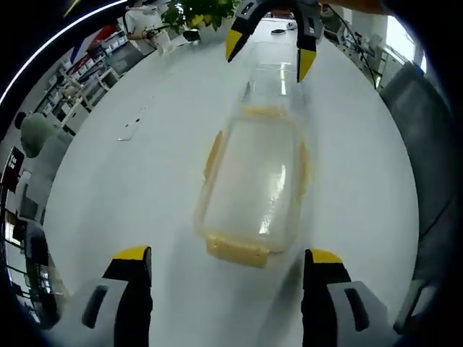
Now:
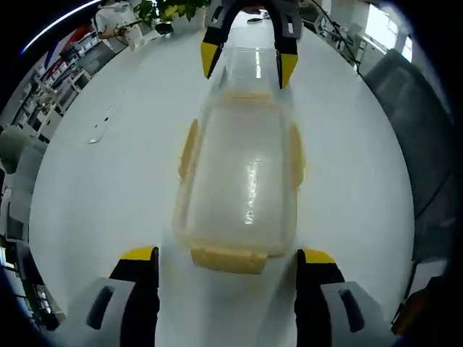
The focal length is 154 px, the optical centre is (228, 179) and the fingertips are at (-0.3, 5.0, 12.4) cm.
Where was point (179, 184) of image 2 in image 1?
[203, 185]
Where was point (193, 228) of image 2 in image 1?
[211, 221]
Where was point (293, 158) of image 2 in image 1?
[300, 171]
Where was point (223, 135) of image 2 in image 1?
[243, 146]
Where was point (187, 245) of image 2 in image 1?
[203, 236]
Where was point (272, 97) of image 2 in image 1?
[289, 114]
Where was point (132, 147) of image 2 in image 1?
[161, 149]
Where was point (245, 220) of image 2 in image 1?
[255, 219]
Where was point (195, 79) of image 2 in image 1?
[220, 89]
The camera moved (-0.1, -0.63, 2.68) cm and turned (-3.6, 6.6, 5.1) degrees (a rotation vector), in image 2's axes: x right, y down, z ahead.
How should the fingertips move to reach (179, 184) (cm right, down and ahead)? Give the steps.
In image 1: (203, 185)
Lens distortion: small
Corrected for the turn = (203, 185) rotated by (3.6, -6.6, -5.1) degrees = (185, 178)
Shift in x = 185 - 179 = 6 px, too small to triangulate
Estimated depth: about 15.6 cm
Right of the camera: about -5.2 cm
Down from the camera: about 0.6 cm
Offset = (right, down, depth) - fingertips = (-5.2, 0.6, 15.6) - (-0.3, 5.0, 12.4) = (-4.9, -4.4, 3.2) cm
Between the fingers? no
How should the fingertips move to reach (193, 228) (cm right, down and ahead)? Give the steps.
In image 1: (211, 221)
Lens distortion: small
Corrected for the turn = (211, 221) rotated by (3.6, -6.6, -5.1) degrees = (197, 214)
Shift in y = 214 - 228 = -14 px
Pixels from centre = 214 - 179 = 35 px
Depth = (focal length * move down - pixels from centre * move ahead) / shift = (154 * (-0.63) - 35 * 2.68) / (-14) = (-97.02 - 93.8) / (-14) = -190.82 / (-14) = 13.6 cm
Right of the camera: about -3.3 cm
Down from the camera: about 4.6 cm
Offset = (right, down, depth) - fingertips = (-3.3, 4.6, 13.6) - (-0.3, 5.0, 12.4) = (-3.0, -0.4, 1.2) cm
Between the fingers? maybe
